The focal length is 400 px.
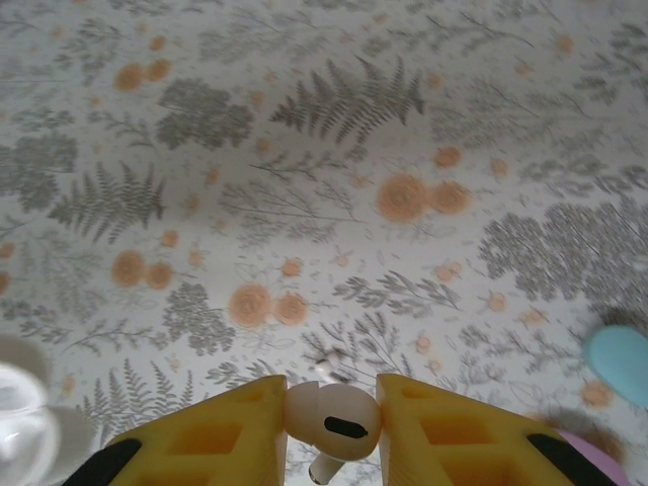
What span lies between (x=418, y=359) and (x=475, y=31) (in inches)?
12.38

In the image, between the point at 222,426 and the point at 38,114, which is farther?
the point at 38,114

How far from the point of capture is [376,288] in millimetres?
349

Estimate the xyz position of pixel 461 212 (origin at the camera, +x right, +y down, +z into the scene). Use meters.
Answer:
(0.117, -0.027, 0.345)

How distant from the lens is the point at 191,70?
0.46 m

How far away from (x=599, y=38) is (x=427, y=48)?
150mm

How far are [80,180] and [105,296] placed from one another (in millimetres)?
148

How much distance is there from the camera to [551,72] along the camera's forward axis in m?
0.35

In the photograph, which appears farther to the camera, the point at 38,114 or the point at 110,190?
the point at 38,114

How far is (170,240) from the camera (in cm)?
41.1

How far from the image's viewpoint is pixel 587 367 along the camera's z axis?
29.5 centimetres

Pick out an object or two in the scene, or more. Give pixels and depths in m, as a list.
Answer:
- teal case (620,365): 0.270 m
- white earbud (334,417): 0.083 m

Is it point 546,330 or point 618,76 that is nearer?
point 546,330

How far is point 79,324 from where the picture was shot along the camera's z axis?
1.365 feet

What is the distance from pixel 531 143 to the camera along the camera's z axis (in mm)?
344

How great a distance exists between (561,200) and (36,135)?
0.60m

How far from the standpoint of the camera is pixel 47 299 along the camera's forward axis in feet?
1.42

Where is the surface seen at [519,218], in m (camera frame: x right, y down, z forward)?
(0.163, -0.021, 0.332)
